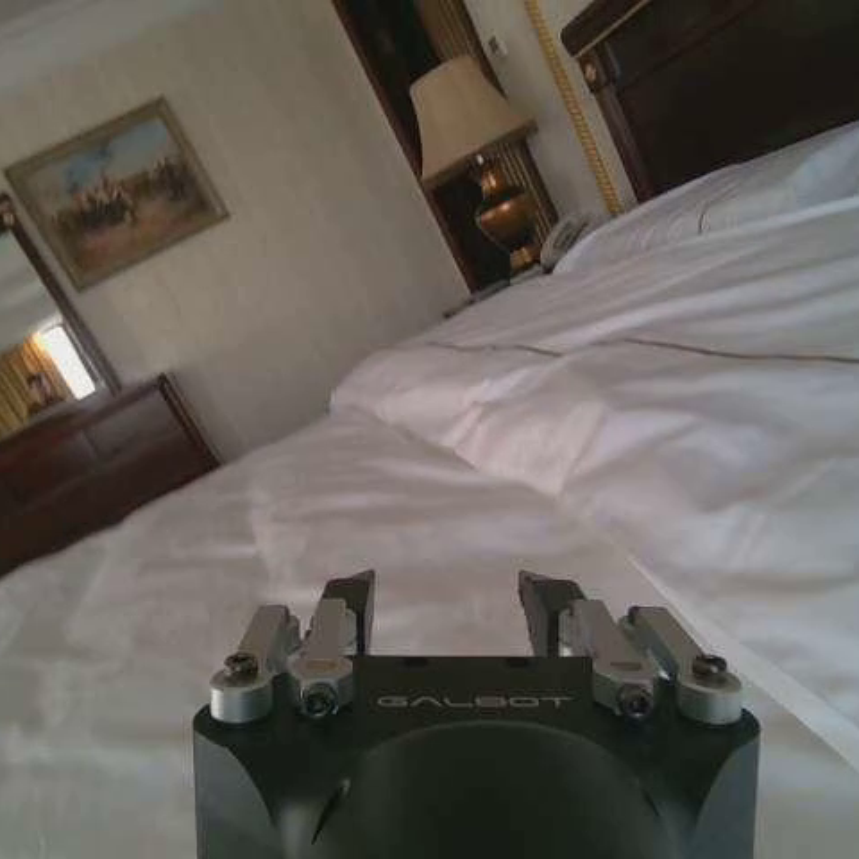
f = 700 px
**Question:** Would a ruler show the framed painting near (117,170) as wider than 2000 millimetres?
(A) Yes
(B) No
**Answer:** (B)

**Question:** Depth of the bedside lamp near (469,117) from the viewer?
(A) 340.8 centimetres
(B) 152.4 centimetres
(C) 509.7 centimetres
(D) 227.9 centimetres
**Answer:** (D)

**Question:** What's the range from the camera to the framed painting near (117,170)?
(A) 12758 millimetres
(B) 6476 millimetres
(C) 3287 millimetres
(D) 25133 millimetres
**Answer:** (C)

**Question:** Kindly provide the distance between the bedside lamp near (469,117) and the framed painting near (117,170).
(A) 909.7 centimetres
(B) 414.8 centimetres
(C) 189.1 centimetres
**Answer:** (C)

